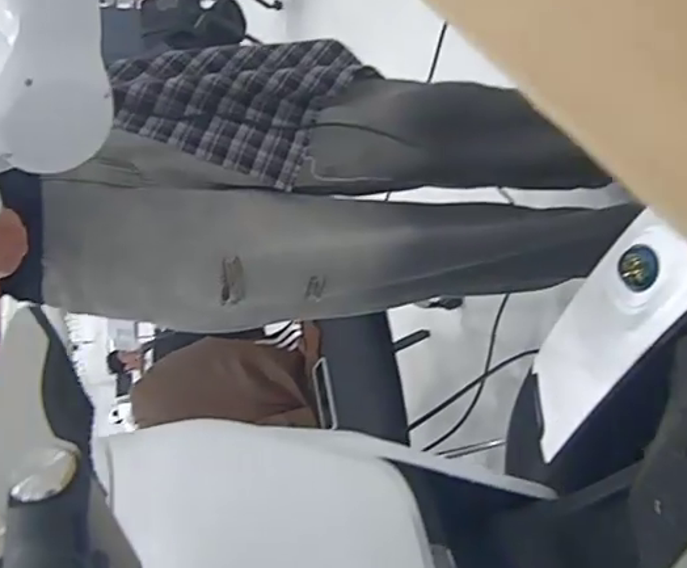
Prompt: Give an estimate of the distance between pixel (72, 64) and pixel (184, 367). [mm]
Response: 1092 mm

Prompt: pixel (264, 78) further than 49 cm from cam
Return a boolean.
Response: True

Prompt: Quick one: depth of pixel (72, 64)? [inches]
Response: 17.7 in

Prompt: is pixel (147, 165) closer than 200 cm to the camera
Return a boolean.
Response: True

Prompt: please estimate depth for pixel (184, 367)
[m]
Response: 1.467 m

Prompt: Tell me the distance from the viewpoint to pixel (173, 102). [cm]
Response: 81.3 cm

